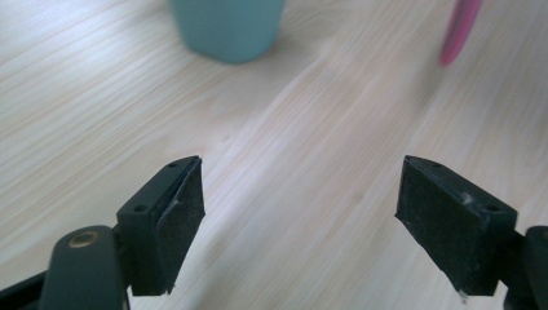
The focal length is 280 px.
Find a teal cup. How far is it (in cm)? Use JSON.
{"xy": [226, 27], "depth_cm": 16.5}
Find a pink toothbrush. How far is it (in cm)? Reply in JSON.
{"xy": [451, 52], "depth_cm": 23.2}
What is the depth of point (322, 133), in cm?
18.1
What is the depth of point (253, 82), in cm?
19.3
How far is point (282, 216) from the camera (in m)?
0.155
